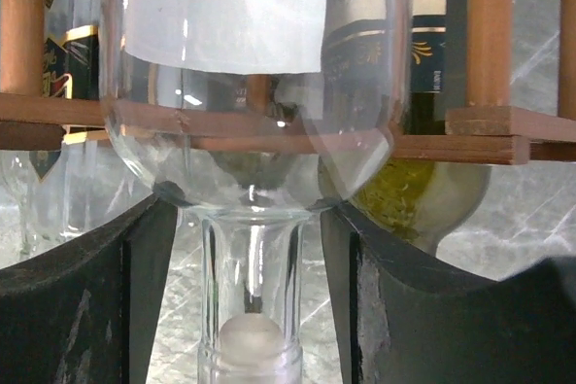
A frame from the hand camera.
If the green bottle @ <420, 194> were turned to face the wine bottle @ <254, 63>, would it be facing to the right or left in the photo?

left

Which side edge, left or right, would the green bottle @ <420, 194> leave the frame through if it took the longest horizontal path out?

left

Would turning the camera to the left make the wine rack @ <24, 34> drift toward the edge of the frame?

no

